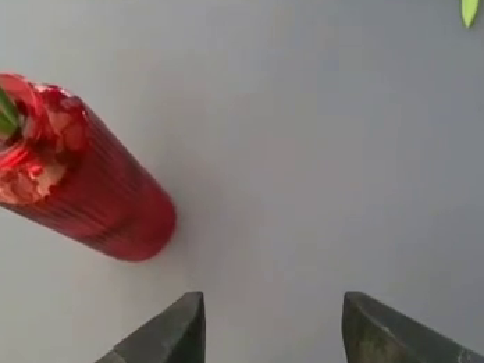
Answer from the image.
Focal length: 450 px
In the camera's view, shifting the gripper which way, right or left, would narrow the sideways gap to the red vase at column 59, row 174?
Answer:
left
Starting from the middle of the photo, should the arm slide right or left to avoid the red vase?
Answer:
right
